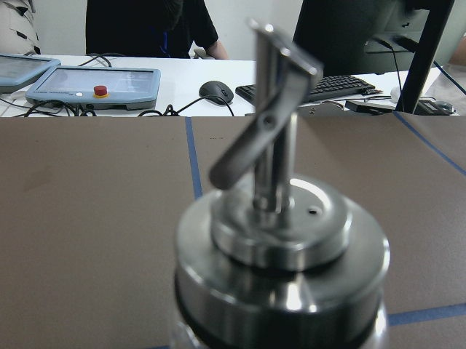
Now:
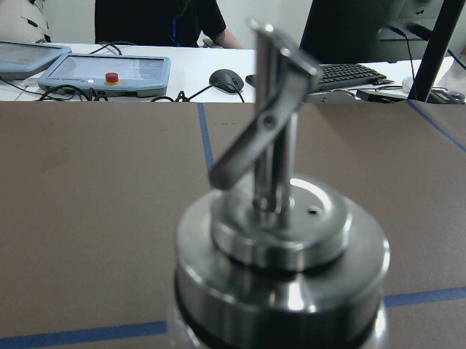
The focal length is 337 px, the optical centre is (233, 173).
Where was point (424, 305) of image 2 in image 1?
[409, 326]
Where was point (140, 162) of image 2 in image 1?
[126, 180]
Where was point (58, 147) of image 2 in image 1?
[42, 165]
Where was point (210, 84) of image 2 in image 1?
[200, 96]
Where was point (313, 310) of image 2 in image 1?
moved
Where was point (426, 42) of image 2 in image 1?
[412, 54]
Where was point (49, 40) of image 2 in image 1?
[38, 52]
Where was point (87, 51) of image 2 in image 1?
[76, 64]
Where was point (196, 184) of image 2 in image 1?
[181, 202]
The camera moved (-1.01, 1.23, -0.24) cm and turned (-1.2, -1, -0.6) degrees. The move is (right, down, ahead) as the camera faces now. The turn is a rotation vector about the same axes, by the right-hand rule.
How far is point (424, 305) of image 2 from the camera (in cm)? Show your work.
Same point in image 1: (409, 326)
Lens distortion: small
With the camera's turn undone = (409, 326) rotated by (1.2, 1, 0.6) degrees = (413, 321)
Shift in y = 321 − 305 = 16 px
Pixels from centre = 321 − 173 = 148 px
Depth = (focal length × move down − pixels from centre × move ahead) ÷ shift = (337 × 1.23 − 148 × (-0.24)) ÷ 16 = (414.51 − (-35.52)) ÷ 16 = 450.03 ÷ 16 = 28.1 cm
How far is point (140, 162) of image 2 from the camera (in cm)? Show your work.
Same point in image 1: (126, 180)
Lens distortion: small
With the camera's turn undone = (126, 180) rotated by (1.2, 1, 0.6) degrees = (132, 172)
Shift in y = 172 − 162 = 10 px
Pixels from centre = 172 − 173 = -1 px
Depth = (focal length × move down − pixels from centre × move ahead) ÷ shift = (337 × 1.23 − (-1) × (-0.24)) ÷ 10 = (414.51 − 0.24) ÷ 10 = 414.27 ÷ 10 = 41.4 cm
